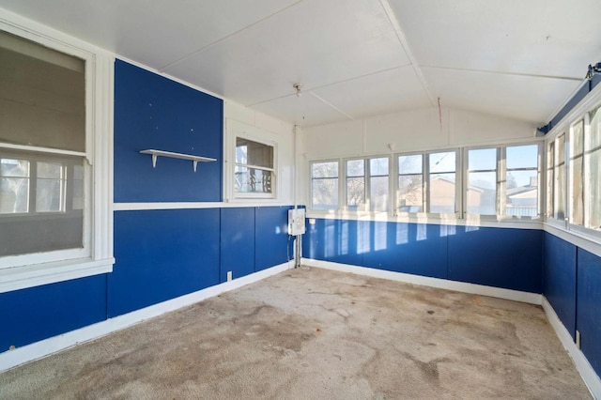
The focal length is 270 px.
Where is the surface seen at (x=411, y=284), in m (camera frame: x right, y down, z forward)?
(1.72, 1.30, 4.25)

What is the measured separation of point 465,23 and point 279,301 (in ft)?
10.8

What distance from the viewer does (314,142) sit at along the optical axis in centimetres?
533

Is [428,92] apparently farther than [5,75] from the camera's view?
Yes

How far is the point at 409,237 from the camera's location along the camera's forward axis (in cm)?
431

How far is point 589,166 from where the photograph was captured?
2.15 metres

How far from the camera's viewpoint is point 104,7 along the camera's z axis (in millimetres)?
1993

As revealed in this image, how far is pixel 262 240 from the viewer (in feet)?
14.8

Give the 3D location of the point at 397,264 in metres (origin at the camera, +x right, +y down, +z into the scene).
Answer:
(1.56, 1.04, 4.42)

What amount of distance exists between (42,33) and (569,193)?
4800 millimetres

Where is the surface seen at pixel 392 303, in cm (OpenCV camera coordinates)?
(116, 130, 345)

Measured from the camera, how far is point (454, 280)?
3.97 m

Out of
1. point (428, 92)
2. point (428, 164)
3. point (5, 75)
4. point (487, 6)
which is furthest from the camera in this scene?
point (428, 164)

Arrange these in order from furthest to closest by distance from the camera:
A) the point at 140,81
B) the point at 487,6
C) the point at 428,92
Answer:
the point at 428,92 > the point at 140,81 > the point at 487,6

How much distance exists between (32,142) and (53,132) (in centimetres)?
18

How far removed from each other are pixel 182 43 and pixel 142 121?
96 centimetres

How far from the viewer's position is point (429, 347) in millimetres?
2434

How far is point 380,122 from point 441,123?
93 centimetres

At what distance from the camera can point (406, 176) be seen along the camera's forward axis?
4402 mm

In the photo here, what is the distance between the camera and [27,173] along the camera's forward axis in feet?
7.53

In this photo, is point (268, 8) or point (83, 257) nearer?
point (268, 8)

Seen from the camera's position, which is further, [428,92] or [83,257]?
[428,92]

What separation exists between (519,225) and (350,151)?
8.72ft
